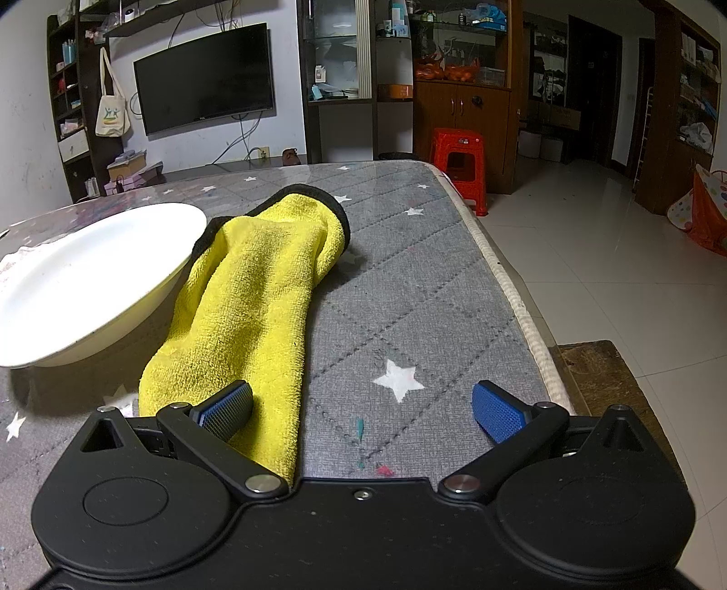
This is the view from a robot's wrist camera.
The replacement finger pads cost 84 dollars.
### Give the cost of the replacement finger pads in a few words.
84 dollars

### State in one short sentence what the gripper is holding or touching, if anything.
The gripper's jaws are open with nothing held between them, though the left one appears to be against the yellow cloth.

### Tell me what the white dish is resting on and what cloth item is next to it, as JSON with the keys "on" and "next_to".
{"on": "table with a grey star-patterned cover", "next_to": "yellow cloth"}

### What's the range from the camera to the spot at (412, 27)? Tell me briefly.
It's roughly 5.2 feet from the lens.

### I need to know: is the spot at (461, 145) over 12 feet from the camera?
Nope

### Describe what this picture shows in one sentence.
An open black gripper with blue pads is over a table with a grey star-patterned cover, a yellow cloth and a white dish, in a room with a wall-mounted TV, shelves and a red stool.

### So which is further, the spot at (262, 56) or the spot at (300, 167)? Tell me briefly.
The more distant is the spot at (262, 56).

### Next: the fluffy yellow microfibre cloth at (254, 309) or the spot at (428, 76), which is closer to the camera? Tell me briefly.
the fluffy yellow microfibre cloth at (254, 309)

